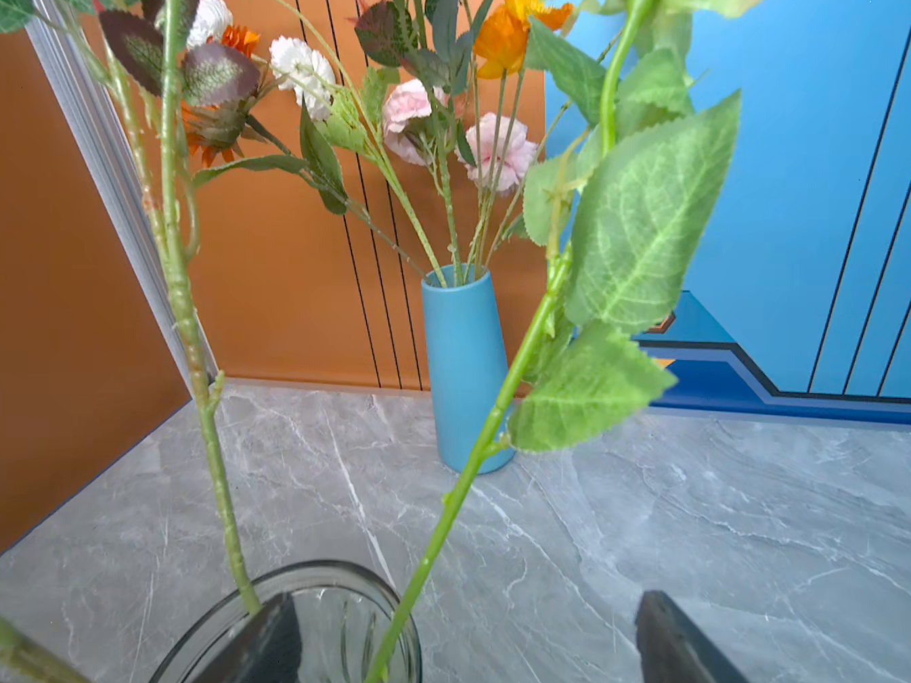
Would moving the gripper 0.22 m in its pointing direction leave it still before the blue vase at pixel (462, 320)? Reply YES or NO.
YES
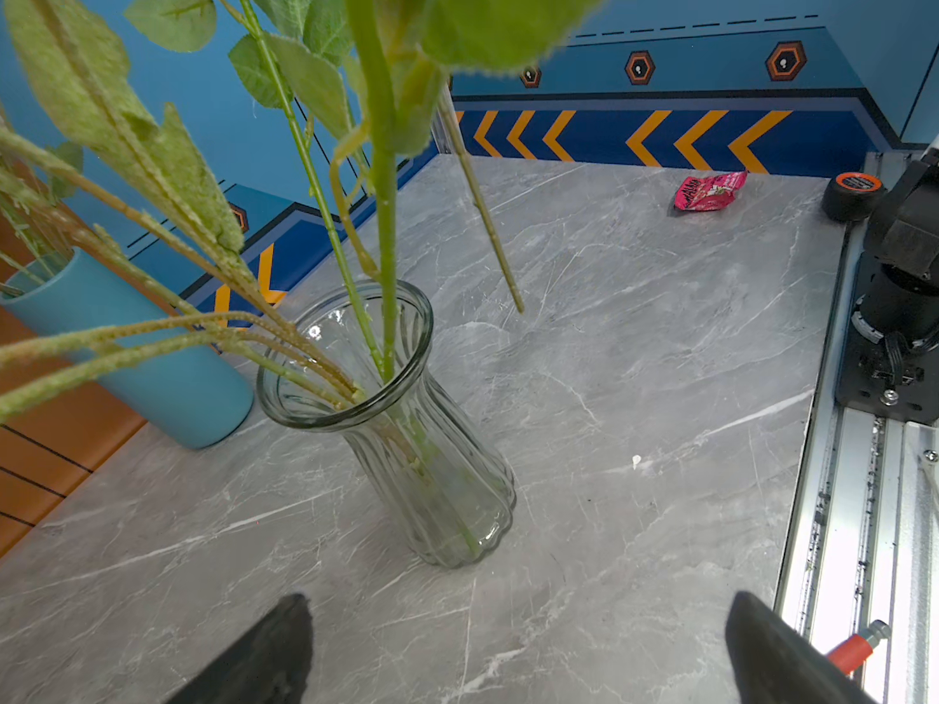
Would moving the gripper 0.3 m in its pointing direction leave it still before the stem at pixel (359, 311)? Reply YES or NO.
NO
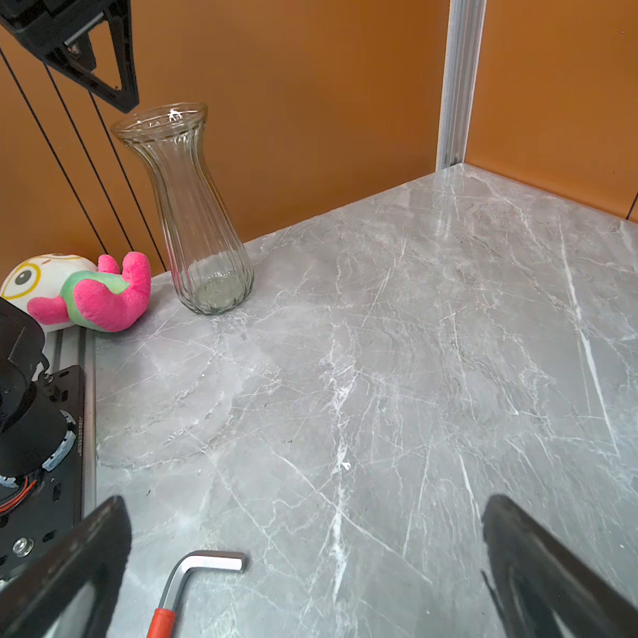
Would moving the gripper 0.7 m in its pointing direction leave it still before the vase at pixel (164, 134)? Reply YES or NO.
NO
